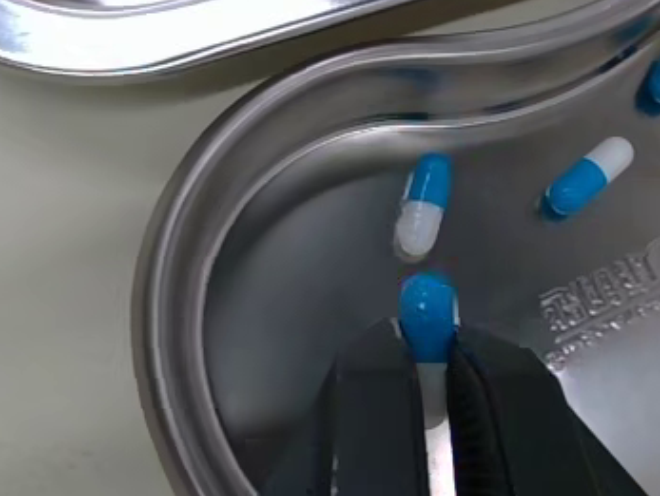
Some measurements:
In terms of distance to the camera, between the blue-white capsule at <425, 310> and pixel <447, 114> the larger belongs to pixel <447, 114>.
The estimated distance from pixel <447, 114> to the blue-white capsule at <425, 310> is 6.1 centimetres.
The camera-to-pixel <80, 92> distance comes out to 15.4 centimetres.
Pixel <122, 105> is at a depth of 15.3 centimetres.
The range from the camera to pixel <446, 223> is 14.6 centimetres.
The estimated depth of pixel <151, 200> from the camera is 14.7 centimetres.
